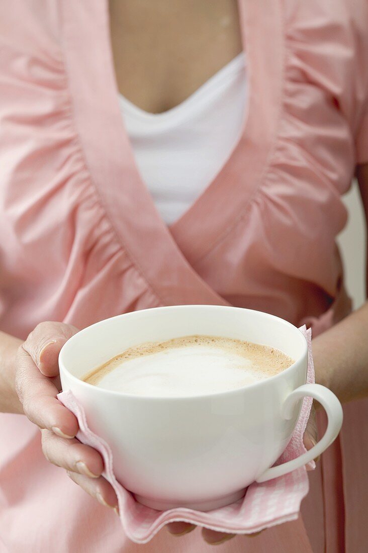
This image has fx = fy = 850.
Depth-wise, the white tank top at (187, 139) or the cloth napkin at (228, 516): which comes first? The cloth napkin.
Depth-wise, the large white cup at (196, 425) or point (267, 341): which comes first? The large white cup at (196, 425).
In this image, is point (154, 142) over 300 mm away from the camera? Yes.
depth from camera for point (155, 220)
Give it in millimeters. Approximately 661 mm.
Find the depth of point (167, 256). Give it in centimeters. Approximately 66.5 cm.
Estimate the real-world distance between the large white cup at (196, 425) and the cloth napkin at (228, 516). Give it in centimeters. Approximately 6.2 cm.
